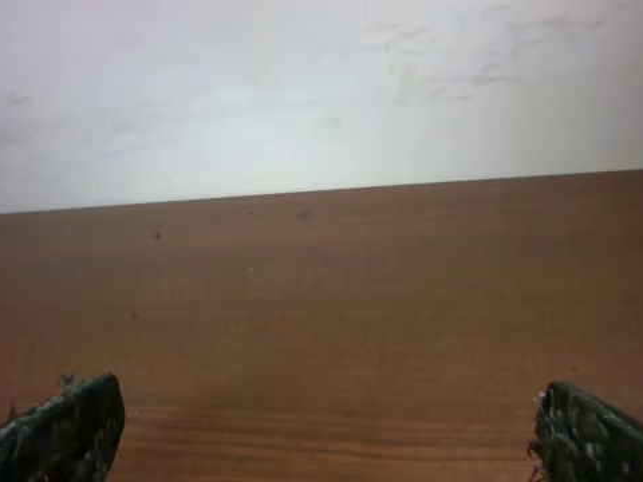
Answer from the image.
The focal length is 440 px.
[request] depth from camera for the white wall at 314,94
Measure in mm. Roughly is fine.
[reply] 571
[request] How much deeper does point 22,237 sit in the image than point 38,279 in mm? Roughly is fine.
[reply] 116
[request] Which is nearer to us in this shot, point 62,414 or point 478,23?
[reply] point 62,414
[request] depth of point 323,28
Measure in mm. Roughly is fine.
[reply] 528
[request] Depth to point 614,217, please. Measure in mm. Roughly is fine.
[reply] 461
[request] From the camera, how far is point 150,280 in mm? Roughly is fine.
[reply] 480
